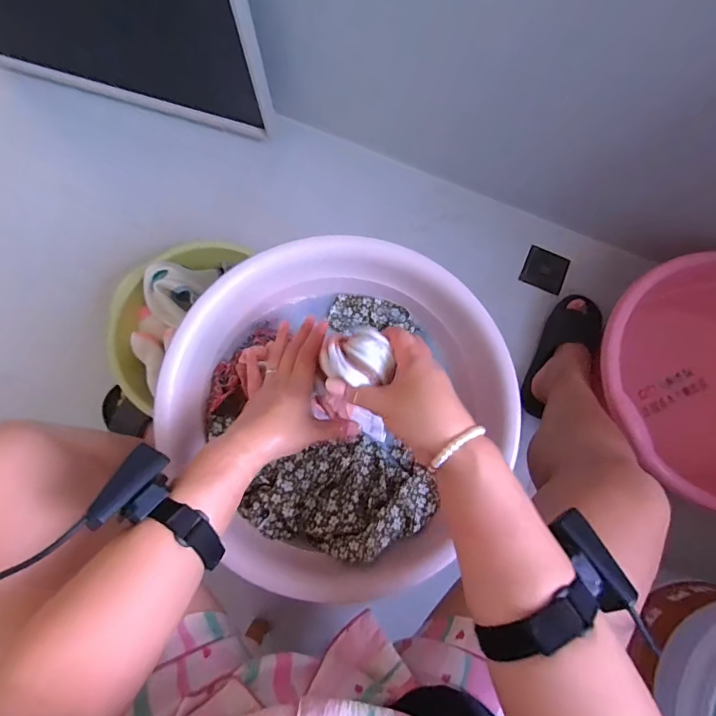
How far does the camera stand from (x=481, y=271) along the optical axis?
108.3 cm

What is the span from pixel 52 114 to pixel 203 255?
801mm

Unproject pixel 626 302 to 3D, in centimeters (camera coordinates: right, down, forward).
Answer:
(47.7, -9.9, 76.9)

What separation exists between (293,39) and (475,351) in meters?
0.849

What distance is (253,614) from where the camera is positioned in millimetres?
797

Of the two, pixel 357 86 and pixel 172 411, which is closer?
pixel 172 411

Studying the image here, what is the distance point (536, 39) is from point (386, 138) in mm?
367

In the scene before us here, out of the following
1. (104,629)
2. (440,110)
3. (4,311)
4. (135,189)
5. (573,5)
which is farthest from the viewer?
(135,189)

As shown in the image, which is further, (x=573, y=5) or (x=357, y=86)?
(x=357, y=86)

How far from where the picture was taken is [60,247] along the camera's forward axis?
1343mm

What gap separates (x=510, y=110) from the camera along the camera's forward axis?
0.948 m

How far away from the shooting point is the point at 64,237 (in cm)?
134.2

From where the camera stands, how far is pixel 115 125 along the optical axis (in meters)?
1.292

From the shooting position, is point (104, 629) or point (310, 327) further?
point (310, 327)

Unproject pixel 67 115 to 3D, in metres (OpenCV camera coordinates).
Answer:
(-0.819, -0.684, 1.218)

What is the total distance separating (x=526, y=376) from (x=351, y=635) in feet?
2.141

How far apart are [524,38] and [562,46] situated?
0.253 feet

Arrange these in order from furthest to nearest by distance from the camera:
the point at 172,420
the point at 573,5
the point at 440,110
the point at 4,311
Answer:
the point at 4,311 > the point at 440,110 > the point at 573,5 > the point at 172,420

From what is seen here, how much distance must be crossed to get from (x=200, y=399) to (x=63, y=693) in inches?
11.97

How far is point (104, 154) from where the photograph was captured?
1320 millimetres

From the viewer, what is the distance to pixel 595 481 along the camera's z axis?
1.670 ft

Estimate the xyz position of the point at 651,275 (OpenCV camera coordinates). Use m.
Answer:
(0.519, -0.146, 0.764)

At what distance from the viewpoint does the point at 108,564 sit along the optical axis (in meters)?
0.316
